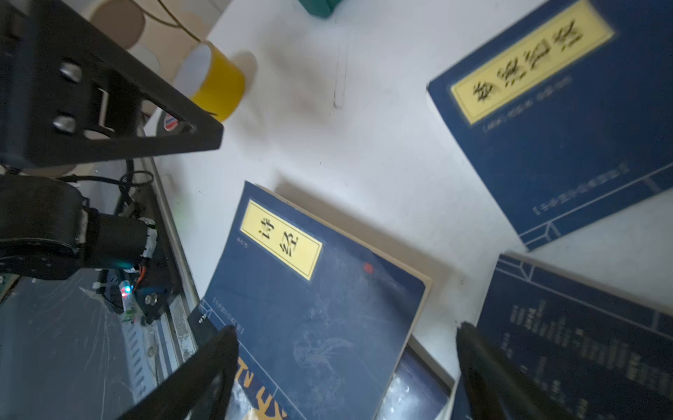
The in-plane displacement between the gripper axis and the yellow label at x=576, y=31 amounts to 16.0 centimeters to the right and 11.7 centimeters up.
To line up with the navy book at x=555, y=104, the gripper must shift right.
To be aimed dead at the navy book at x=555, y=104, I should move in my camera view up.
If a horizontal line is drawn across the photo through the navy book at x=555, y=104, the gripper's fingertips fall below it.
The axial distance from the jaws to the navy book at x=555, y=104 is 10.8 centimeters.
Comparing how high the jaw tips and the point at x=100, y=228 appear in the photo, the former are lower.
